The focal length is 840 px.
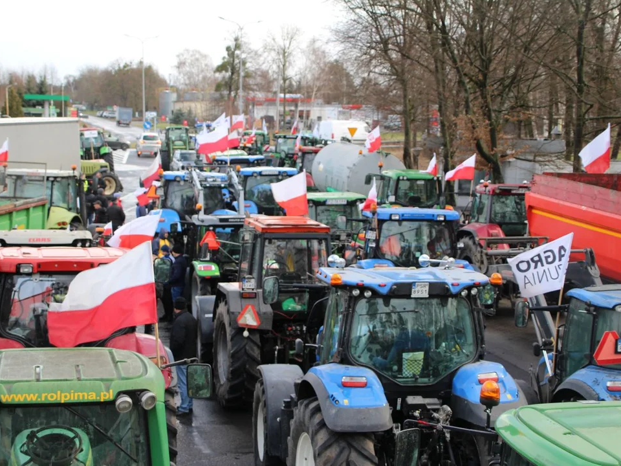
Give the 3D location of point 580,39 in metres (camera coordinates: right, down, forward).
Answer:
(6.82, -4.89, 21.00)

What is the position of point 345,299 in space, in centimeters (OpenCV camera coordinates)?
(28, 53, 657)

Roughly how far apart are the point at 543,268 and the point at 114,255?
443 centimetres

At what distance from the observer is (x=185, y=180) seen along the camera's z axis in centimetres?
2065

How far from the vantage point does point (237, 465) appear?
8.73m

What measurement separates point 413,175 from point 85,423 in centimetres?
1847

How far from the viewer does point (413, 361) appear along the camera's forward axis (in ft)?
21.4

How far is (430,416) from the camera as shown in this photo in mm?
6379

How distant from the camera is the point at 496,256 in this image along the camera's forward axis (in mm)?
15112

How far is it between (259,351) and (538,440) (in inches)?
249

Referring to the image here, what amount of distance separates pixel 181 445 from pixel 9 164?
65.7 feet

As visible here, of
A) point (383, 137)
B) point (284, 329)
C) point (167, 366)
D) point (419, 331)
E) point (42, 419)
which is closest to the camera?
point (42, 419)

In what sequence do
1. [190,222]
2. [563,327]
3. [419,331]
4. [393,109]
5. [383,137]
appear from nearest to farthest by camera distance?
1. [419,331]
2. [563,327]
3. [190,222]
4. [393,109]
5. [383,137]

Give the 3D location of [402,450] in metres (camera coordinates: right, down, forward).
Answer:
(0.63, 1.49, 5.73)

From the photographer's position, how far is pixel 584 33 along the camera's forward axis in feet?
71.5

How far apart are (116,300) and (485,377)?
2.84 meters

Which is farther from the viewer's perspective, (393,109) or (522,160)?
(393,109)

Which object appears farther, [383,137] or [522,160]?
[383,137]

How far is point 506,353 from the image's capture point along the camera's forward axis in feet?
44.5

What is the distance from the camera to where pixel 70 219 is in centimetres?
1986

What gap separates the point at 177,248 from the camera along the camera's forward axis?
48.2 ft

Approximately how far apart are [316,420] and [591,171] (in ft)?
40.5

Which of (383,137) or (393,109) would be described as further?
(383,137)
